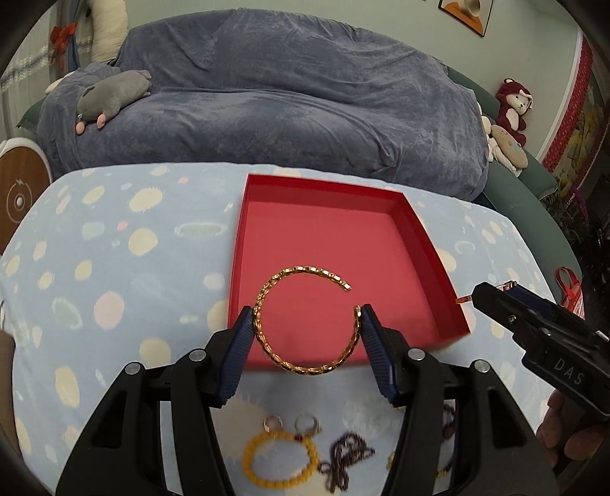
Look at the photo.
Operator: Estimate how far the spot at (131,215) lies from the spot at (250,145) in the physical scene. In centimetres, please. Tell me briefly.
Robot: Just about 56cm.
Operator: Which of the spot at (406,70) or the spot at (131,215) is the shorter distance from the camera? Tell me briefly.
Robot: It looks like the spot at (131,215) is nearer.
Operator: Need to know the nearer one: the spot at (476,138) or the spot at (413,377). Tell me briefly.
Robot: That would be the spot at (413,377).
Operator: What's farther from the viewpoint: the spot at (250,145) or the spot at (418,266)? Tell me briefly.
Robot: It would be the spot at (250,145).
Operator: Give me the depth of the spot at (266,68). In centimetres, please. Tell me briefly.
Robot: About 88cm from the camera.
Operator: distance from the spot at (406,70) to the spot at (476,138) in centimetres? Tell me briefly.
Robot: My estimate is 57cm.
